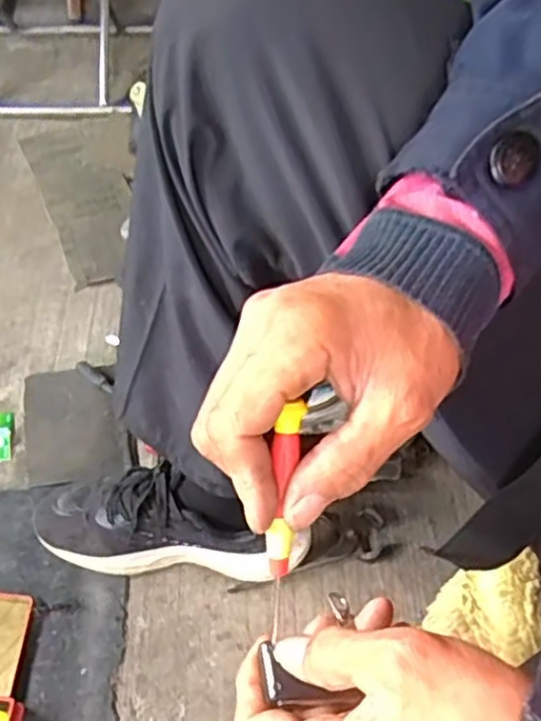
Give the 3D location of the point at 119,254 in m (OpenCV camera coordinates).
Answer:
(-0.194, -0.127, 0.955)

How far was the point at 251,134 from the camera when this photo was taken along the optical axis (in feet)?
1.28

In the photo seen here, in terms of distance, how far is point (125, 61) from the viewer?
3.970 ft

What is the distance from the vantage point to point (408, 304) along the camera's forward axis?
289 millimetres

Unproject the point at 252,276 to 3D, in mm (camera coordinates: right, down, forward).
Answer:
(-12, -43, 424)

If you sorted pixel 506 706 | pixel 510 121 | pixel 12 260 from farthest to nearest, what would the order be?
pixel 12 260 > pixel 510 121 > pixel 506 706

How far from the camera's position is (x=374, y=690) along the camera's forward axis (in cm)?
26.7

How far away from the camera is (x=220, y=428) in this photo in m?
0.28

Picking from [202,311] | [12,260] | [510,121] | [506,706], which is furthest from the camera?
[12,260]

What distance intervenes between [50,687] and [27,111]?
83.6cm

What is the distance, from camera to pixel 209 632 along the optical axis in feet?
2.12

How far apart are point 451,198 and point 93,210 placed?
0.76 meters

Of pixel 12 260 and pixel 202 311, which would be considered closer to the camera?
pixel 202 311

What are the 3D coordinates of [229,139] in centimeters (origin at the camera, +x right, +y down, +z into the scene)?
(-2.3, -10.6, 39.6)

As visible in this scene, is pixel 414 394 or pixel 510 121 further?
pixel 510 121

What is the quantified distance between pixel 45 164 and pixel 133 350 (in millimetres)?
577

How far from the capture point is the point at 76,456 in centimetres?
76.0

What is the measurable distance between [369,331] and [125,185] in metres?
0.82

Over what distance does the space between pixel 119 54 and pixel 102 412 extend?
2.164 ft

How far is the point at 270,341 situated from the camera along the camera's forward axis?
276mm

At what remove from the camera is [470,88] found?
1.118 feet

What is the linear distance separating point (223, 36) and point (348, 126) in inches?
2.90

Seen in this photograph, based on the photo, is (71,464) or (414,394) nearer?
(414,394)
